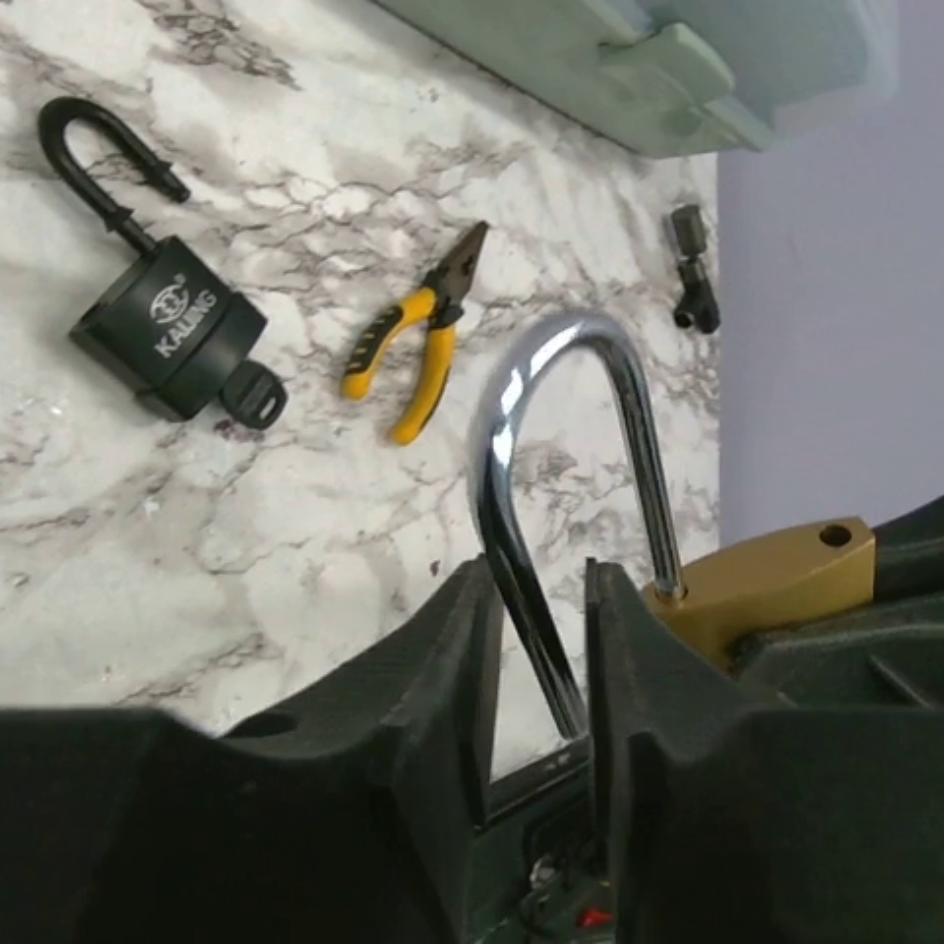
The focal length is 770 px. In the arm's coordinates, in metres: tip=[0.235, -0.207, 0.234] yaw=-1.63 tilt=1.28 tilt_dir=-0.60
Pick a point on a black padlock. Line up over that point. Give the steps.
Black padlock: at (176, 335)
Spot straight below the gripper: (2, 566)
Gap right in the image ≈ 0.040 m
Gap up in the image ≈ 0.086 m
Image right, in the arm's axes = (cos(yaw), sin(yaw)) = (cos(-1.63), sin(-1.63)) = (-0.059, -0.998)
Image up, in the arm's axes = (-sin(yaw), cos(yaw)) = (0.998, -0.059)
Move = gap right × image right + gap up × image up = 0.040 × (-0.059, -0.998) + 0.086 × (0.998, -0.059) = (0.083, -0.045) m
Target = tip + move = (0.235, -0.207) + (0.083, -0.045) = (0.318, -0.252) m
Distance to move = √(0.083² + (-0.045)²) = 0.094 m
Lined up to begin with (within 0.02 m)? 0.094 ≥ 0.02, so no
